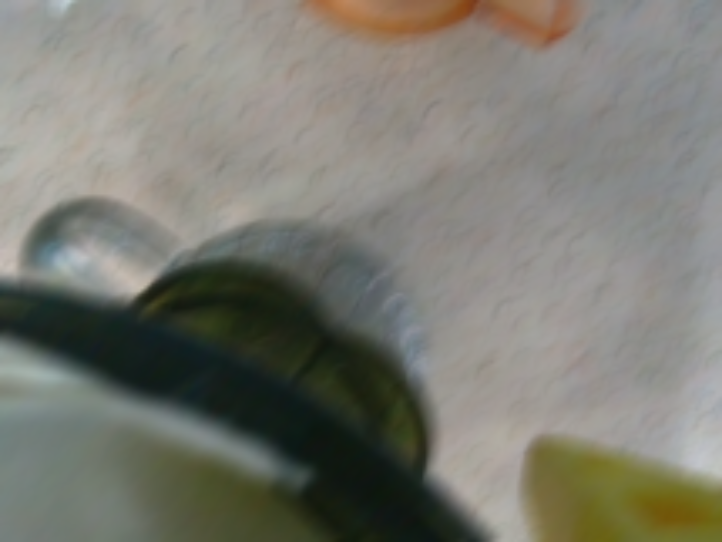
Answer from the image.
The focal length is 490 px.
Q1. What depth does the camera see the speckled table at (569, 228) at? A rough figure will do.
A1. 20 centimetres

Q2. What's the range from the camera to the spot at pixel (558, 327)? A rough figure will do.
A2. 20 centimetres

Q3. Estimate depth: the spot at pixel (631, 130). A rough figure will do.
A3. 20 centimetres

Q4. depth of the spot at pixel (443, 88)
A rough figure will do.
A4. 20 centimetres

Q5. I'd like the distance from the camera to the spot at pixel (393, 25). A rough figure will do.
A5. 19 centimetres

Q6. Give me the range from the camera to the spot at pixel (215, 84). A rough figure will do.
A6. 20 centimetres

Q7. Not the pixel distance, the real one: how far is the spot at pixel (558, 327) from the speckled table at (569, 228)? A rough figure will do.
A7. 4 centimetres

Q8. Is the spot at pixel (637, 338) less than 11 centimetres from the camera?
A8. no

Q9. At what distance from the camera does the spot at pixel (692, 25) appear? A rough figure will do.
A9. 19 centimetres

